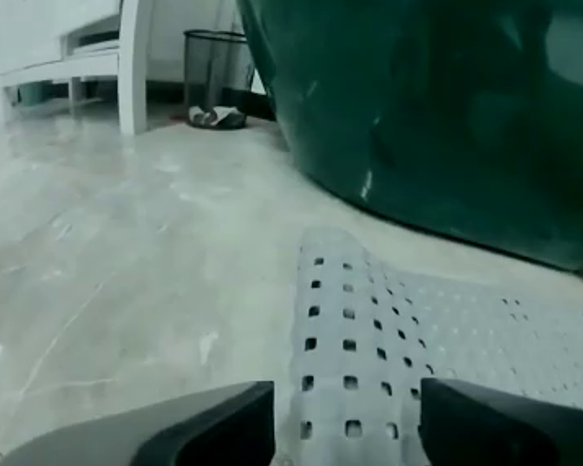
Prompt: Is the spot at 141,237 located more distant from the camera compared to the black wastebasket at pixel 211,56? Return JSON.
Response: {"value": false}

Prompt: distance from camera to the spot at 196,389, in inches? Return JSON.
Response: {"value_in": 5.9}

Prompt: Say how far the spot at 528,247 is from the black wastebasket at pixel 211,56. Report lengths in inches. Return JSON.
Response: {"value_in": 37.3}

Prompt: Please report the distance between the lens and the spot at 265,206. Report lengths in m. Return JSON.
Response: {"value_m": 0.368}

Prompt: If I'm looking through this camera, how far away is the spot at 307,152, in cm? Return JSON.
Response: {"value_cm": 40.5}

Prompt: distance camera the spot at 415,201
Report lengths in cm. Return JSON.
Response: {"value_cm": 33.5}

